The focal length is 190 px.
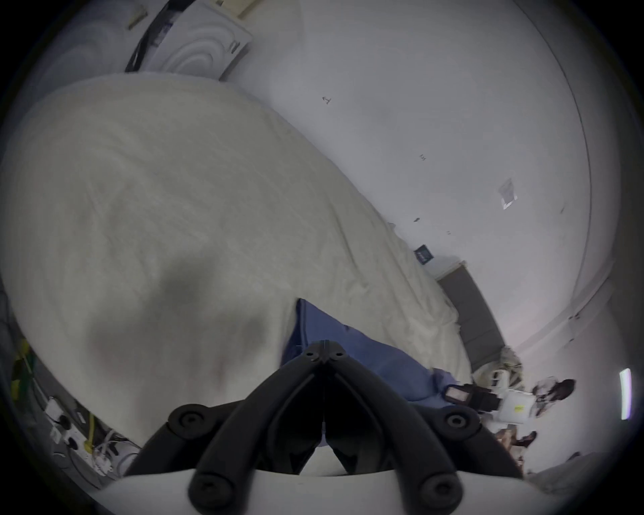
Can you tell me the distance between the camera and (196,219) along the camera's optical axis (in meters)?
0.188

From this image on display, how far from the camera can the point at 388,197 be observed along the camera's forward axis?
1162 mm

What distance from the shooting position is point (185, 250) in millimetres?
163

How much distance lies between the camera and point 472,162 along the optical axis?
0.910 m

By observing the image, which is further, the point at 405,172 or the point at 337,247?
the point at 405,172

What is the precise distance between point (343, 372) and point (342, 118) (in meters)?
1.190

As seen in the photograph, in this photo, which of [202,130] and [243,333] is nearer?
[243,333]

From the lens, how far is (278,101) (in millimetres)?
859

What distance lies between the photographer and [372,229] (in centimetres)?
69.3

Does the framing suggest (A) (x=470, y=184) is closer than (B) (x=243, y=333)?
No

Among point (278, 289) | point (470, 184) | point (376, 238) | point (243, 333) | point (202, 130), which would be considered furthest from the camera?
point (470, 184)

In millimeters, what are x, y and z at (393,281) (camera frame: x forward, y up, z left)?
(566, -74, -222)

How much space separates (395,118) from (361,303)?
1084mm

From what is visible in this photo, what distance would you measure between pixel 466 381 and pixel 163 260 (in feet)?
4.052

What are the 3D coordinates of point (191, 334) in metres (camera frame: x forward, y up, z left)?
(0.130, -0.066, 0.112)

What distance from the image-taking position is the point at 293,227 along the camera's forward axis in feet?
1.061

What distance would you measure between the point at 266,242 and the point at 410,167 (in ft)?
3.705

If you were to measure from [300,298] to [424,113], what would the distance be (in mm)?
1229

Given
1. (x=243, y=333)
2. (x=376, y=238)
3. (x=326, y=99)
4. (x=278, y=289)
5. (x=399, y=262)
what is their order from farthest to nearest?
1. (x=326, y=99)
2. (x=399, y=262)
3. (x=376, y=238)
4. (x=278, y=289)
5. (x=243, y=333)

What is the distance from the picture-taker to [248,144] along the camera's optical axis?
37.5cm

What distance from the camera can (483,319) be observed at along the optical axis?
912 mm

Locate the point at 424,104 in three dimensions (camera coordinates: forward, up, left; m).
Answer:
(0.768, 0.897, -0.596)

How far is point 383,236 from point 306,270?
57.0 cm
